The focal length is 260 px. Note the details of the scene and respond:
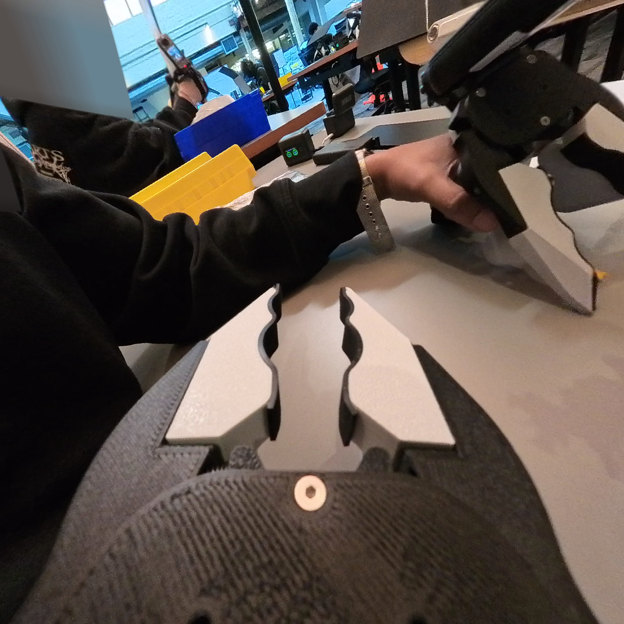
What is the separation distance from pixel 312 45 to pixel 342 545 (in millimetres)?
3599

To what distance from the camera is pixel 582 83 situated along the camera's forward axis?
165mm

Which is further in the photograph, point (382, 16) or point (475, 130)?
point (382, 16)

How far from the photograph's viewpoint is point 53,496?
18.5 centimetres

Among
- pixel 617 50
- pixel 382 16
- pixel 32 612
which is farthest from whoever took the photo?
pixel 617 50

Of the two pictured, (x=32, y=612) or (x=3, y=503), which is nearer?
(x=32, y=612)

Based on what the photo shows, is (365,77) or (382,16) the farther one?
(365,77)

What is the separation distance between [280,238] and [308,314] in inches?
3.23

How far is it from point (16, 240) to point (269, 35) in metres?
6.447

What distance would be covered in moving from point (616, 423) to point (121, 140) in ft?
3.463

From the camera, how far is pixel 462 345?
180 millimetres

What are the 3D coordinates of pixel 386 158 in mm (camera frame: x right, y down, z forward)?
(68, -140, 239)

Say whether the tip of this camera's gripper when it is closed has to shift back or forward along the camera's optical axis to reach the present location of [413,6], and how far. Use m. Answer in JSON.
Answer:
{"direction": "forward", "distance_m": 0.117}

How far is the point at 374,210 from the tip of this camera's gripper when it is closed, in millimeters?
144

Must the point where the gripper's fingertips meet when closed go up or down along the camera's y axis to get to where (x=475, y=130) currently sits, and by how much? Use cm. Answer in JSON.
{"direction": "up", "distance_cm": 9.9}

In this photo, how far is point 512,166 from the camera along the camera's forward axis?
162 mm

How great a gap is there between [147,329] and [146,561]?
0.272 m

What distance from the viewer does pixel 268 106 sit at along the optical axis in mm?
3614

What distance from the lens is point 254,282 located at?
275 mm

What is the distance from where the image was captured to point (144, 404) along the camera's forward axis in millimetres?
71

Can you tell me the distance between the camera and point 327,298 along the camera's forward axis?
0.876 feet

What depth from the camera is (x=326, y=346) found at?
22.6 centimetres

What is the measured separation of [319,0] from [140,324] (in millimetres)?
6800

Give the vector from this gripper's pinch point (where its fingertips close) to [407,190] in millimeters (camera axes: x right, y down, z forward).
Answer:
(85, -93, 80)

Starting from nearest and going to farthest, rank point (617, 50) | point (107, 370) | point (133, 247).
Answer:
point (107, 370) < point (133, 247) < point (617, 50)

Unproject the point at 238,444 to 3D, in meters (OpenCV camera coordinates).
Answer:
(-0.018, 0.033, 0.065)

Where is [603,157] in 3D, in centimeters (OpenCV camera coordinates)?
(18.7, -9.9, 16.8)
